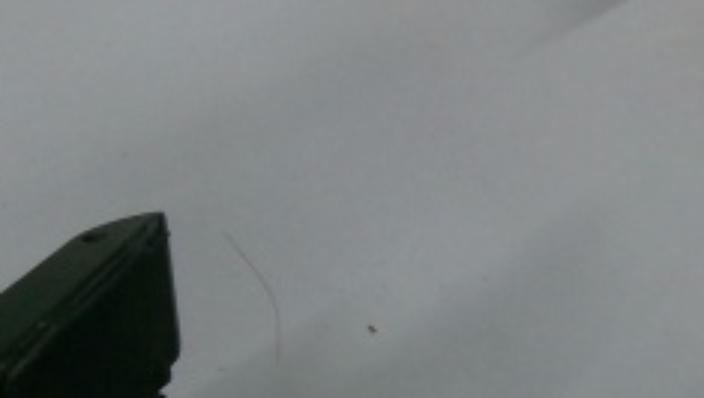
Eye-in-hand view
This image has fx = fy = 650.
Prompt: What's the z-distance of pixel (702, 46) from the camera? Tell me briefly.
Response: Pixel (702, 46) appears at a camera distance of 6.9 inches.

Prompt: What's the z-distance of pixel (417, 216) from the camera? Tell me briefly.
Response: Pixel (417, 216) appears at a camera distance of 5.8 inches.

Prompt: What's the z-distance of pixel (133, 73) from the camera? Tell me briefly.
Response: Pixel (133, 73) appears at a camera distance of 6.7 inches.

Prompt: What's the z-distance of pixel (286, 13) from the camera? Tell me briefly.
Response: Pixel (286, 13) appears at a camera distance of 7.1 inches.

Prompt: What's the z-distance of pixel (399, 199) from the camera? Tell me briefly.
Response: Pixel (399, 199) appears at a camera distance of 5.9 inches.

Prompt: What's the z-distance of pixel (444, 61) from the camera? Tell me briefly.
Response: Pixel (444, 61) appears at a camera distance of 6.8 inches.

